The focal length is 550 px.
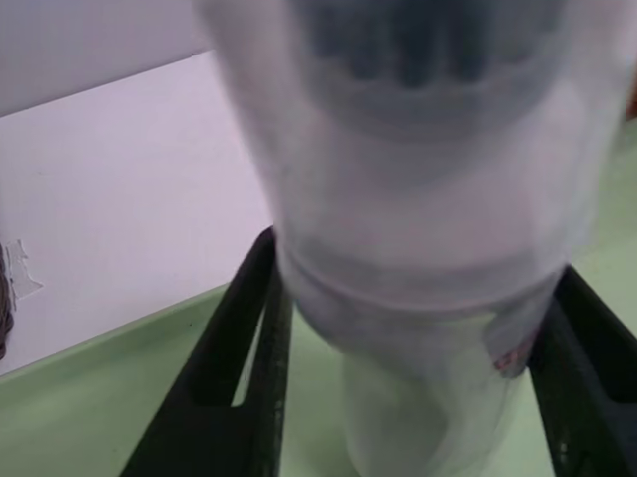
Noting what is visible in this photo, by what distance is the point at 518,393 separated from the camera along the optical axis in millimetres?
162

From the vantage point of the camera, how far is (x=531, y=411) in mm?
158

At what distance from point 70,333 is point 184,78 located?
0.511 feet

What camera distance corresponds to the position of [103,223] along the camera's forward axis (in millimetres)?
237

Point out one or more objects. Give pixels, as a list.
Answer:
- pale translucent bottle (422, 202)

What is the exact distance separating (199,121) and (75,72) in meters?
0.076

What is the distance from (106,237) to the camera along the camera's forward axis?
0.232m

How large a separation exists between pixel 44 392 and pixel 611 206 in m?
0.212

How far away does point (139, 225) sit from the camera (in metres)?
0.234

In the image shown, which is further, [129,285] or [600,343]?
[129,285]

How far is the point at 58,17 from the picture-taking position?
27.3 cm

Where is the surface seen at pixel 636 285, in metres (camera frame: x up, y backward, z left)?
(-0.016, -0.180, -0.109)

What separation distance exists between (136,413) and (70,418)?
0.021m

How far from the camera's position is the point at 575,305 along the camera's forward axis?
0.345 ft

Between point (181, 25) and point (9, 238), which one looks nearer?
point (9, 238)

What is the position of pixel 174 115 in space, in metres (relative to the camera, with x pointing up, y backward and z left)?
(0.061, -0.280, 0.071)

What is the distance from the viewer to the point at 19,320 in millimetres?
209

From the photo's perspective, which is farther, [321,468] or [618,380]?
[321,468]
